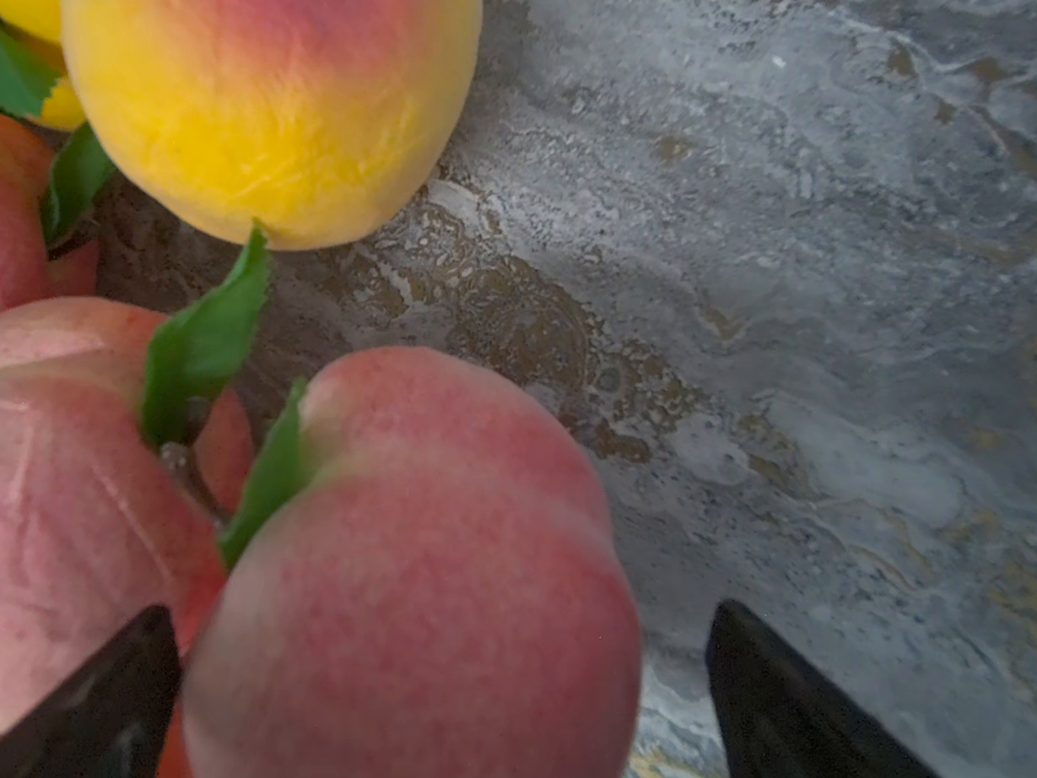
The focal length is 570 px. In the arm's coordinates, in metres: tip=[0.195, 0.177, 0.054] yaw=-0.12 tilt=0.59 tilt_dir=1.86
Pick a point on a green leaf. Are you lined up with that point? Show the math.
Green leaf: at (13, 78)
Where the gripper would land: (451, 639)
Gap right in the image ≈ -0.090 m
Gap up in the image ≈ 0.096 m
Image right, in the arm's axes = (cos(yaw), sin(yaw)) = (cos(-0.12), sin(-0.12)) = (0.993, -0.120)
Image up, in the arm's axes = (-sin(yaw), cos(yaw)) = (0.120, 0.993)
Move = gap right · image right + gap up · image up = -0.090 · (0.993, -0.120) + 0.096 · (0.120, 0.993) = (-0.078, 0.106) m
New position = tip + move = (0.195, 0.177) + (-0.078, 0.106) = (0.117, 0.283) m
Length of the move = √((-0.078)² + 0.106²) = 0.132 m
Lined up (within 0.02 m)? 0.132 ≥ 0.02, so no
